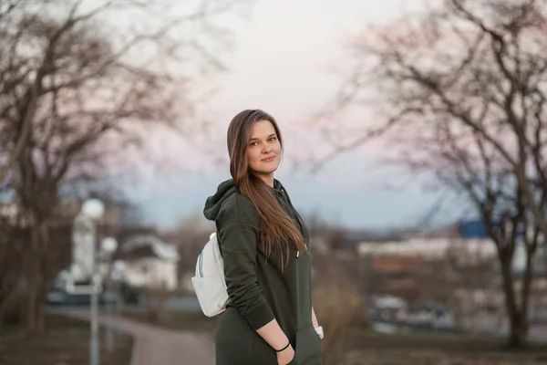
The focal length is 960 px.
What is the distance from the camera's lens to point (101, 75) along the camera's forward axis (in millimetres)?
17188

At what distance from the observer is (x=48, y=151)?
24078mm

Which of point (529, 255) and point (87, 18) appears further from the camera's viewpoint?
point (529, 255)

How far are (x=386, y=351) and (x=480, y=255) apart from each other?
22426mm

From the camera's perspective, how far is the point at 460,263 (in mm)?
44938

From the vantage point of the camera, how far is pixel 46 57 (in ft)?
46.3

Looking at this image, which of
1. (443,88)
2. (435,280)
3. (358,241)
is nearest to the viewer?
(443,88)

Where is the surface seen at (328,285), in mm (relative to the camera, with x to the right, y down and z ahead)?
(1032, 1918, 17984)

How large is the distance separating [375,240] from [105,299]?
24.2m

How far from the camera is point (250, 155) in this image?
3385mm

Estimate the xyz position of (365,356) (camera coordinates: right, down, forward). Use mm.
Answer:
(1863, 3531, 19547)

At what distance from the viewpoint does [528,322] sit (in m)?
23.4

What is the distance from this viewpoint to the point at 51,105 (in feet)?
74.1

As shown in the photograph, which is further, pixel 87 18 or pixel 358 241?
pixel 358 241

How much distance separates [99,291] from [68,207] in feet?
103

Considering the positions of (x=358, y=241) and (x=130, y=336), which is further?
(x=358, y=241)

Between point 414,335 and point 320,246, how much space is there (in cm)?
2674

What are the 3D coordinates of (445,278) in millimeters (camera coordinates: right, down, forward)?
(8724, 4883, 48812)

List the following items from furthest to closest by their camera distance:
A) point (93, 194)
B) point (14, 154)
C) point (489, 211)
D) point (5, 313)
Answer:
point (5, 313) > point (93, 194) > point (489, 211) > point (14, 154)

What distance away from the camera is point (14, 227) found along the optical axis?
26875mm

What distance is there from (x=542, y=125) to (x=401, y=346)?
6972mm

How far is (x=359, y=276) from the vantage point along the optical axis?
5422 cm

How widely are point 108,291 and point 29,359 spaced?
969 inches
